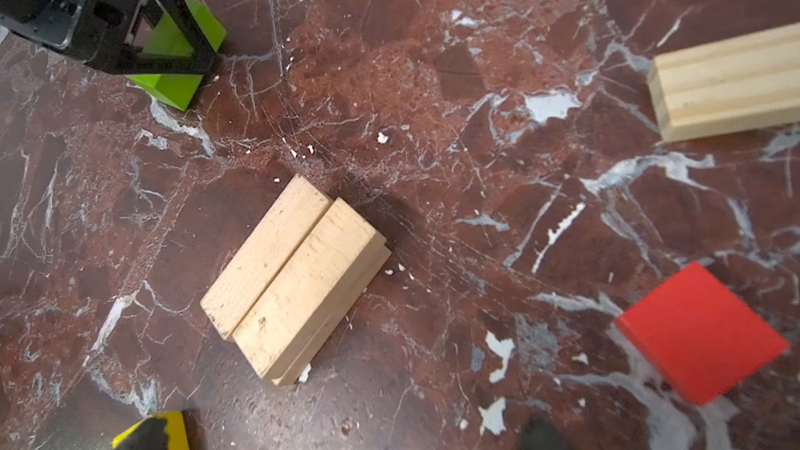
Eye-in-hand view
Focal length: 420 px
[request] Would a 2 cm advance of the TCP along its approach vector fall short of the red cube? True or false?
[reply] true
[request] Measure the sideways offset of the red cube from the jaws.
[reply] right: 11.3 cm
